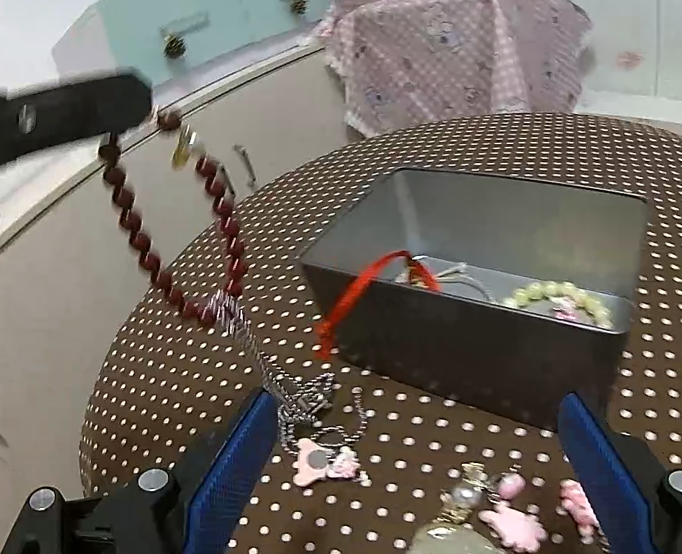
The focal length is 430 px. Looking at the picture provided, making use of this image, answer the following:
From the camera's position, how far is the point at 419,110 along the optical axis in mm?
1038

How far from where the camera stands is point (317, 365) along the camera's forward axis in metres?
0.23

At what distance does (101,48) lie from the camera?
2.243 ft

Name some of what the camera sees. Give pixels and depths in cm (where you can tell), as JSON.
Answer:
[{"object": "metal tin", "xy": [473, 341], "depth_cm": 15.1}, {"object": "pink charm", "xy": [323, 463], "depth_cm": 17.5}, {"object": "silver chain", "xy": [285, 385]}, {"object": "necklace", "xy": [137, 238]}, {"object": "red cord", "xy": [358, 287]}]

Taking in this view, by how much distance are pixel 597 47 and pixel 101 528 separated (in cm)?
171.4

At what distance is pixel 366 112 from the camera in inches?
44.03

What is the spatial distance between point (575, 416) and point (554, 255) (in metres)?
0.14

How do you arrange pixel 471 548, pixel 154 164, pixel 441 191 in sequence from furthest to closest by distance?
1. pixel 154 164
2. pixel 441 191
3. pixel 471 548

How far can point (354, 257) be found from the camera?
0.742 feet

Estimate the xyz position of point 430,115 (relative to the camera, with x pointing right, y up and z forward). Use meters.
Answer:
(0.216, 0.411, 1.026)

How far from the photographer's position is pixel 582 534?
0.388ft

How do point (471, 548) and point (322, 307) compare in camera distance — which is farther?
point (322, 307)

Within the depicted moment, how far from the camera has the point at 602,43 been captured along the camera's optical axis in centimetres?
117.5

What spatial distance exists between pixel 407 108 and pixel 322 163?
2.324ft

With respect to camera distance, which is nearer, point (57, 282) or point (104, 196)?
point (57, 282)

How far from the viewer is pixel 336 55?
102.1cm

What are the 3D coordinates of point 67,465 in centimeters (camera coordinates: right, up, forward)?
(-54.3, -34.8, 65.2)

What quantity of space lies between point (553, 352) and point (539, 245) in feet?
0.32
